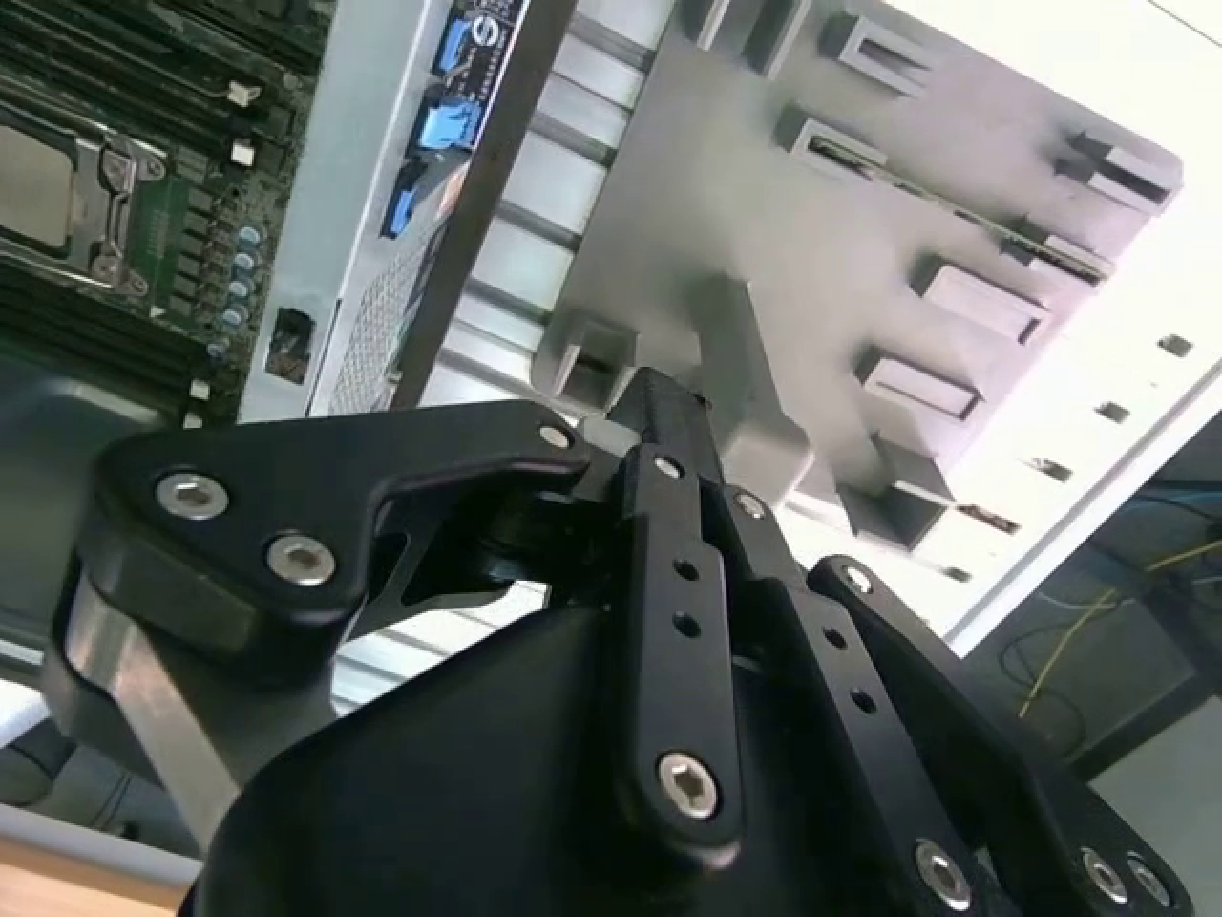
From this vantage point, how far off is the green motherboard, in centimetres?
around 30.3 cm

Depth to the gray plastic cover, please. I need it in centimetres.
around 31.1 cm

